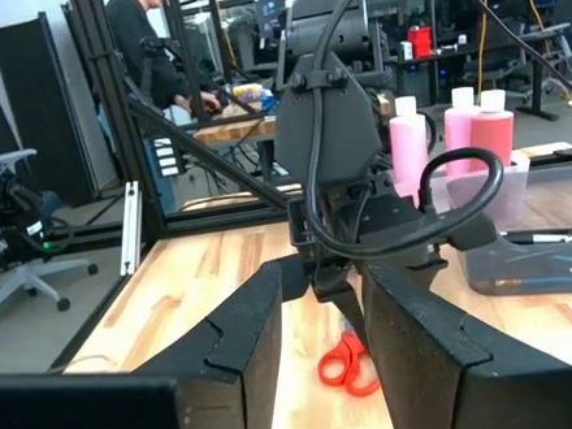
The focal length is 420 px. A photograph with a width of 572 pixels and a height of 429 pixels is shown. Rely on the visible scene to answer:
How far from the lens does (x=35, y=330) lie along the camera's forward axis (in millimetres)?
2186

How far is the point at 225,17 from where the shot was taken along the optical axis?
3.22 metres

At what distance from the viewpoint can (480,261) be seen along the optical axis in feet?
1.36

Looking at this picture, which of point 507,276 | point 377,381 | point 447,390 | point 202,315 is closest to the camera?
point 447,390

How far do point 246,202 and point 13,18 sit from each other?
372.7 centimetres

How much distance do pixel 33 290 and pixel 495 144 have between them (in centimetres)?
283.9

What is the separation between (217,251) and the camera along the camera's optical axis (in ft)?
2.09

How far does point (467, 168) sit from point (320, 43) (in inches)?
15.29

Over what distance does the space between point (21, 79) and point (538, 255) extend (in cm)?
401.4

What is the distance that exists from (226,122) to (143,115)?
1.18 meters

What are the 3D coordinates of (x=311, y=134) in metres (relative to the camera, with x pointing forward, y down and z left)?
(0.249, -0.047, -0.015)

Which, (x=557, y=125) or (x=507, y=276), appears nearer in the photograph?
(x=507, y=276)

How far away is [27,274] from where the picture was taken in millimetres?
2506

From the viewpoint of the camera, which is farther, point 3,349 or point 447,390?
point 3,349

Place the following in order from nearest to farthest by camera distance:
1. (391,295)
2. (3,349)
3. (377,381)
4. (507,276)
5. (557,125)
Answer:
(391,295), (377,381), (507,276), (3,349), (557,125)

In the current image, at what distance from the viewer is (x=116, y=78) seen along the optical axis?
0.62 m

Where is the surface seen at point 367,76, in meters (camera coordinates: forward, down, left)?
(0.294, -0.096, -0.056)

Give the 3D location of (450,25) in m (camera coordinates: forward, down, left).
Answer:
(3.676, -1.644, -1.428)

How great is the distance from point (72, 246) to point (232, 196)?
0.29 metres

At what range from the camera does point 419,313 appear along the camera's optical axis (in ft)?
0.26

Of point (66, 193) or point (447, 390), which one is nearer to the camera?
point (447, 390)

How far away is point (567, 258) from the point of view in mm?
397

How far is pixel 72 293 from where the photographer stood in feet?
8.24
